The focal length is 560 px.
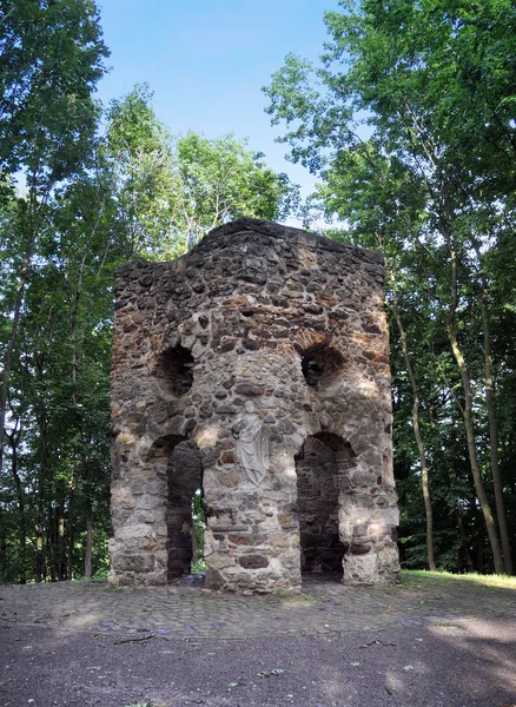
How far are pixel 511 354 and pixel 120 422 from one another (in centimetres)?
1175

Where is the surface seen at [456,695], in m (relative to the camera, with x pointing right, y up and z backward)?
(1.27, -2.19, -3.58)

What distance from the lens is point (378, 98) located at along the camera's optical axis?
534 inches

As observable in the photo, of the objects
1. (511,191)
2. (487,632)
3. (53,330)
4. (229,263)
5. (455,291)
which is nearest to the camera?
(487,632)

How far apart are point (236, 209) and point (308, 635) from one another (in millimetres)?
19596

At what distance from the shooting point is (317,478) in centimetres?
1034

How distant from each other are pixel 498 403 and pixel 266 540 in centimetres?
1033

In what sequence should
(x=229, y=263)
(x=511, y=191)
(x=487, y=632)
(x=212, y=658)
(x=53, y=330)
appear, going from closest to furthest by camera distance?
(x=212, y=658) → (x=487, y=632) → (x=229, y=263) → (x=511, y=191) → (x=53, y=330)

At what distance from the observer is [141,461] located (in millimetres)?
8305

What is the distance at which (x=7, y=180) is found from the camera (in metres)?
13.9

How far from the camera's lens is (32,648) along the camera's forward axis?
4551 millimetres

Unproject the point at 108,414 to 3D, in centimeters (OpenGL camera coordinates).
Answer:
(-386, -157, -1451)

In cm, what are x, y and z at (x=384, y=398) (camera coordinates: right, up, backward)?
(197, -71, -871)

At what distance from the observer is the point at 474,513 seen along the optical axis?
16781 mm

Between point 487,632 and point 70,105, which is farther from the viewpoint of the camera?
point 70,105

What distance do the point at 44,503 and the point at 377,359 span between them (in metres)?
13.0

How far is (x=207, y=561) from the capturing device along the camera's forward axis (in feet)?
23.7

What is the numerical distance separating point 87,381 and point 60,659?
11043 millimetres

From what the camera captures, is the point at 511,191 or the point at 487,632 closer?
the point at 487,632

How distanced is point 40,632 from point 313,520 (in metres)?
5.85

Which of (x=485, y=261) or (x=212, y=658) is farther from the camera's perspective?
(x=485, y=261)

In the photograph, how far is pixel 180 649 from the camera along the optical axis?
4.52 metres

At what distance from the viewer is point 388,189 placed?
595 inches
